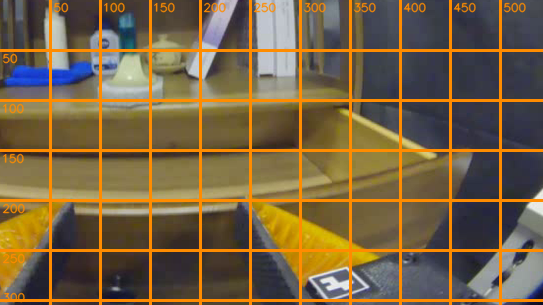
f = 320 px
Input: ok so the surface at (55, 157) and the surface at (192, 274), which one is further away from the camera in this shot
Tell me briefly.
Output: I'd go with the surface at (55, 157).
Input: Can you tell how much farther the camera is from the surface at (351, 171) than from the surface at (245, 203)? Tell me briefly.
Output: Approximately 217 millimeters.
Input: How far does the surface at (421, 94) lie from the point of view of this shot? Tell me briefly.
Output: Roughly 858 millimeters from the viewpoint.
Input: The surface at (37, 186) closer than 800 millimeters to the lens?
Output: yes
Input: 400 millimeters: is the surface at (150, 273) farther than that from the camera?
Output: no
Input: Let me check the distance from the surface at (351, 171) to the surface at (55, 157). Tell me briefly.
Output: My estimate is 417 millimeters.
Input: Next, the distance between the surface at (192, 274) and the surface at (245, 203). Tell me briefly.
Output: The distance is about 67 millimeters.
